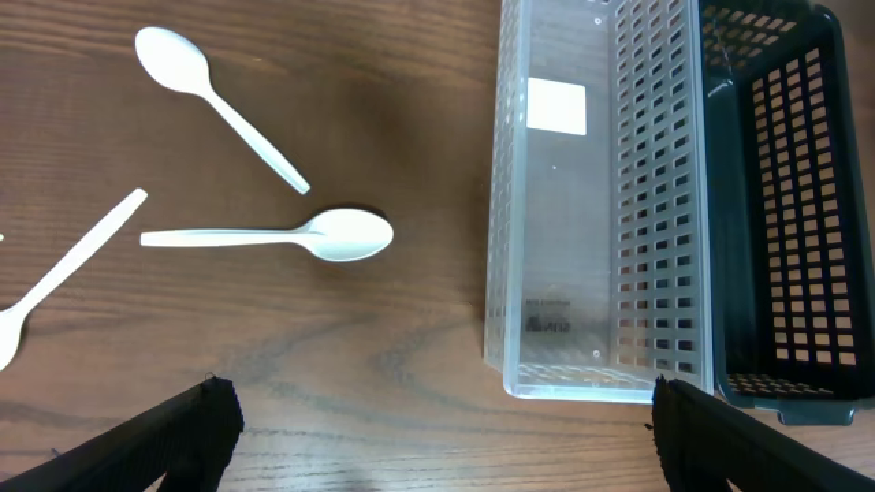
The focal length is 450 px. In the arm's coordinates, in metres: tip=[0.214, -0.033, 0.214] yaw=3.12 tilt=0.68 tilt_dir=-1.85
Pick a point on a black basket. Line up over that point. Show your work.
Black basket: at (779, 205)
Where the gripper would land: (374, 354)
Gap right in the image ≈ 0.321 m
Gap up in the image ≈ 0.119 m
Image right, in the arm's axes = (cos(yaw), sin(yaw)) = (cos(3.12), sin(3.12)) = (-1.000, 0.022)
Image up, in the arm's axes = (-sin(yaw), cos(yaw)) = (-0.022, -1.000)
Move = gap right × image right + gap up × image up = 0.321 × (-1.000, 0.022) + 0.119 × (-0.022, -1.000) = (-0.324, -0.112) m
Goal = tip + move = (0.214, -0.033) + (-0.324, -0.112) = (-0.110, -0.145) m
Distance to move = √((-0.324)² + (-0.112)²) = 0.343 m
Lined up before the move (within 0.02 m)? 0.343 ≥ 0.02, so no
